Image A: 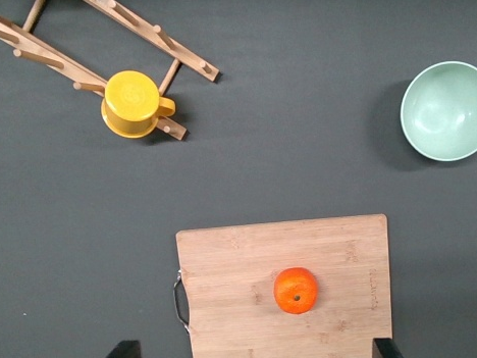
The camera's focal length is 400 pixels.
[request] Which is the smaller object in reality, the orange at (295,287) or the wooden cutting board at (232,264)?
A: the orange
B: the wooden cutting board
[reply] A: the orange
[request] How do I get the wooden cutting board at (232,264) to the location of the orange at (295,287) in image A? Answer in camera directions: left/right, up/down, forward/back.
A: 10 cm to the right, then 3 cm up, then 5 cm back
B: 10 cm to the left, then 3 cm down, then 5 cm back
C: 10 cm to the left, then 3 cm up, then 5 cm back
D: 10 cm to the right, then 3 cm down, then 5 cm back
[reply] D: 10 cm to the right, then 3 cm down, then 5 cm back
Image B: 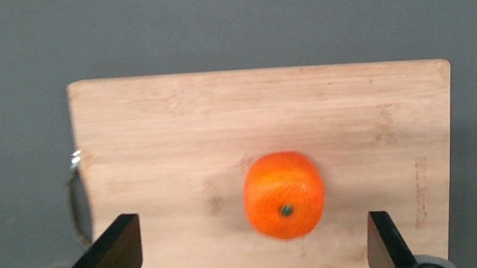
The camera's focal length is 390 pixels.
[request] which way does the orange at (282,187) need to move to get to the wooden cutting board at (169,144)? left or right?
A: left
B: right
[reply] A: left
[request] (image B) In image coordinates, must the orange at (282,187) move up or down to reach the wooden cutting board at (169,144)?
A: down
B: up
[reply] B: up
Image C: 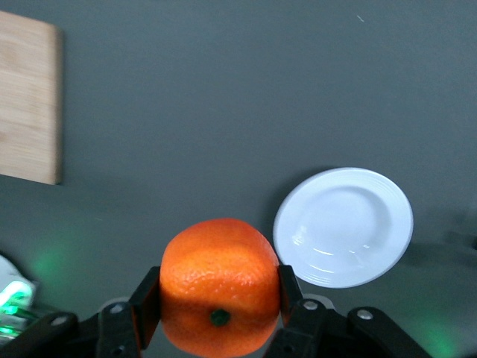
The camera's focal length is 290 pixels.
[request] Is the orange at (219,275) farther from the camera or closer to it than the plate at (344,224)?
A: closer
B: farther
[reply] A: closer
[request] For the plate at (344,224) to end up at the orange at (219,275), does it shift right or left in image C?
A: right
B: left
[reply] B: left
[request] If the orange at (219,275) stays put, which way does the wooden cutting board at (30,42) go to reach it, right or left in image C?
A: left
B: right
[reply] B: right
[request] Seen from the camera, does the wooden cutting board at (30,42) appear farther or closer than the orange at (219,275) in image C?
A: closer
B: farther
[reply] B: farther
